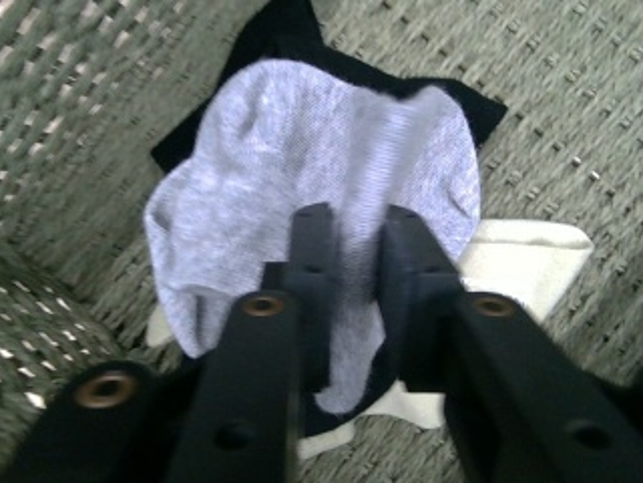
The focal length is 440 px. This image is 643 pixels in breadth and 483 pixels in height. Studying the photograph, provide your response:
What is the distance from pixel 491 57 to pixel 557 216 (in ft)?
0.238

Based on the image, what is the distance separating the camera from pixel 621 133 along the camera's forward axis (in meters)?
0.181

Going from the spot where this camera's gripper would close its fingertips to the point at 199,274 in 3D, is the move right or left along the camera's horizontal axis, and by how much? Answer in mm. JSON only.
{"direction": "left", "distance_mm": 44}

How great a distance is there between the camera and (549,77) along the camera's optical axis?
18.2 cm

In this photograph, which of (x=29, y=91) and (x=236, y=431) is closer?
(x=236, y=431)

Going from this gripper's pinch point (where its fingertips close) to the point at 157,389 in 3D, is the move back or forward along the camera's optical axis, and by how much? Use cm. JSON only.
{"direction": "back", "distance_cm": 5.1}

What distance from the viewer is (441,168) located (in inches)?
5.57

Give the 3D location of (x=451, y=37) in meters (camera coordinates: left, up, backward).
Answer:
(-0.054, 0.086, -0.182)

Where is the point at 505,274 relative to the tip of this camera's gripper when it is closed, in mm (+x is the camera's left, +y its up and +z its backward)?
(-61, -11, -58)

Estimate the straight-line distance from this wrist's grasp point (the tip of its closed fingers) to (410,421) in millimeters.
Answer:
98

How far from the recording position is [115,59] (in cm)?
16.8

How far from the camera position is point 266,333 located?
6.9cm

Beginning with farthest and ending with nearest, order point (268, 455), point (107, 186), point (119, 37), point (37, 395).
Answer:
point (107, 186)
point (119, 37)
point (37, 395)
point (268, 455)

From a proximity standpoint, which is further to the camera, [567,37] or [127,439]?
[567,37]

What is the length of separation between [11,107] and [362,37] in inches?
5.24

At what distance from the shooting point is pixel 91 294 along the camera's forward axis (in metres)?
0.190

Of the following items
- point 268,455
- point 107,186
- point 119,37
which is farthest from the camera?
point 107,186

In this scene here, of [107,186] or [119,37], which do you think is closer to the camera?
[119,37]

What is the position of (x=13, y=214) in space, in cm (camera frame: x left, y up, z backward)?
(12.7, 1.1, -17.9)

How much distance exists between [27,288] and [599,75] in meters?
0.248

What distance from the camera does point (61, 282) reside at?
0.190m

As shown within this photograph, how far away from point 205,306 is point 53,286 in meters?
0.095

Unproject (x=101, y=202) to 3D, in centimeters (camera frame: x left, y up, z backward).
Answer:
(9.6, 1.7, -18.9)

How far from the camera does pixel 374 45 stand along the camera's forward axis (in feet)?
0.601

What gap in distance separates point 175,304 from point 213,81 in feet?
0.352

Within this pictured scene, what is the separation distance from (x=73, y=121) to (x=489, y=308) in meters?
0.172

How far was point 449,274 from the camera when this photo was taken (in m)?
0.082
